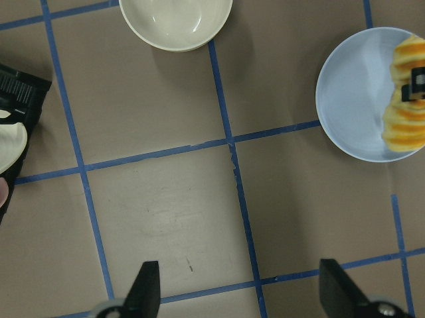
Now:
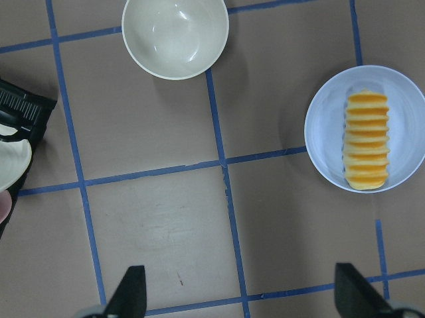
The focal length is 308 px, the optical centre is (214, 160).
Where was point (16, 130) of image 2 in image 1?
[9, 113]
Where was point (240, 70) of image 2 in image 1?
[245, 42]
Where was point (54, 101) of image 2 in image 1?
[49, 81]
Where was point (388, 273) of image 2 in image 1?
[405, 250]
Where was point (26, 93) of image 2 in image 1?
[18, 72]
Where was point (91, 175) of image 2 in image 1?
[92, 160]
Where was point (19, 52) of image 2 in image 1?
[9, 31]
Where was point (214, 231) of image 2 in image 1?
[223, 213]
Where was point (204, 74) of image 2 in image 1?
[207, 47]
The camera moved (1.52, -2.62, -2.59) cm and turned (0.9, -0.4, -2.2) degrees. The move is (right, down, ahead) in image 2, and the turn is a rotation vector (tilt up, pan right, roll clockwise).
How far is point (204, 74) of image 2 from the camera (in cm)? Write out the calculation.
Match in image 1: (207, 47)
Lens distortion: small
With the camera's turn undone = (207, 47) rotated by (-0.9, 0.4, 2.2) degrees = (213, 52)
Disparity in y = 52 − 74 = -22 px
Pixels from centre = 52 − 160 = -108 px
Depth = (focal length × move down − pixels from centre × move ahead) / disparity = (308 × (-2.62) − (-108) × (-2.59)) / (-22) = (-806.96 − 279.72) / (-22) = -1086.68 / (-22) = 49.4 cm
